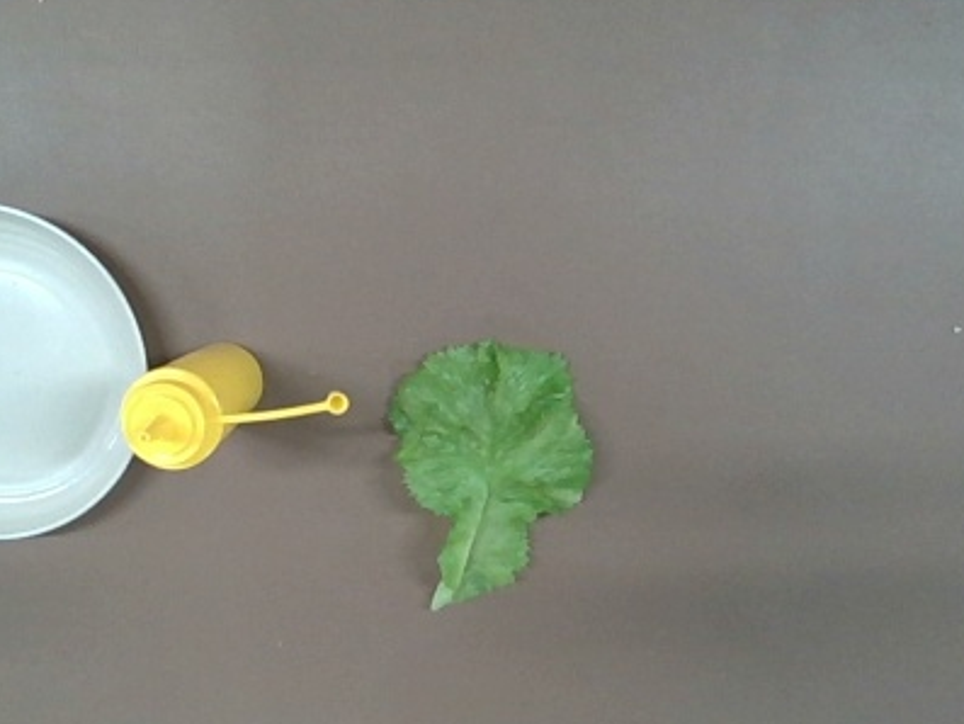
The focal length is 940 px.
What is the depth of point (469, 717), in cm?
61.2
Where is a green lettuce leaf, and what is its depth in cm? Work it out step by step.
Position in the image: (494, 455)
Edge pixels: (469, 346), (522, 567)
Size in pixels = √((522 - 469)² + (567 - 346)²) = 227 px
Physical size ≈ 14.0 cm
Distance = focal length × physical size / size in pixels = 940 × 14.0 / 227 = 58.0 cm
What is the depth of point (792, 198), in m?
0.545
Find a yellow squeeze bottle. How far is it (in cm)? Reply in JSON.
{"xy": [180, 406], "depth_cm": 41.7}
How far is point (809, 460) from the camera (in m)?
0.575
